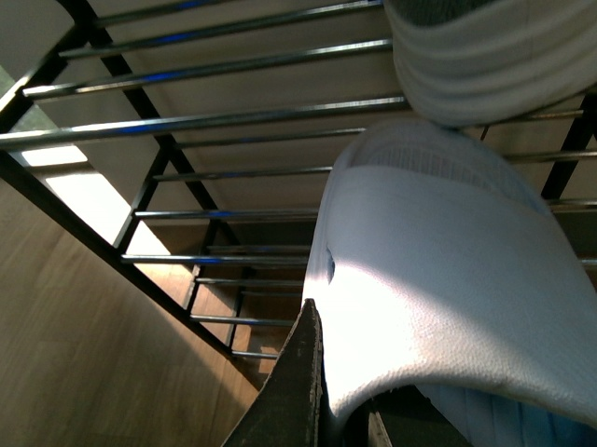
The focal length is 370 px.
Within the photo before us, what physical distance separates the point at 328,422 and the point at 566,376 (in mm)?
42

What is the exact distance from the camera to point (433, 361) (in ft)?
0.205

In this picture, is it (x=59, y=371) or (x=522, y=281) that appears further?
(x=59, y=371)

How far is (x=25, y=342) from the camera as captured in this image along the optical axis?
0.743 meters

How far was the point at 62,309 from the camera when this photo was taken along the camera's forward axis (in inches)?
30.88

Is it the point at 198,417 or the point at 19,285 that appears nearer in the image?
the point at 198,417

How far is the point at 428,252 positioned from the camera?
8.3cm

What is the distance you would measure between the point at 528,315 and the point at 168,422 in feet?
2.320

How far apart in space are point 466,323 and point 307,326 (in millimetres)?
32

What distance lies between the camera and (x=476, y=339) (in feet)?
0.216

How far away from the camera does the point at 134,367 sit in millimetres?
709

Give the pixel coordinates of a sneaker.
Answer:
(477, 66)

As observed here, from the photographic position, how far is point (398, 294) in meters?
0.074

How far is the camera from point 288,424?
0.058 m

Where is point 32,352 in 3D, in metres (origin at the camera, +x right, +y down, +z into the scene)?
(-0.529, 0.248, 0.729)

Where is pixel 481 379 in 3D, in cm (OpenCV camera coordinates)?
(3.1, 2.5, 6.2)

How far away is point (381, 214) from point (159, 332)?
74.9 centimetres

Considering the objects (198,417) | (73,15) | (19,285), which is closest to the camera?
(73,15)
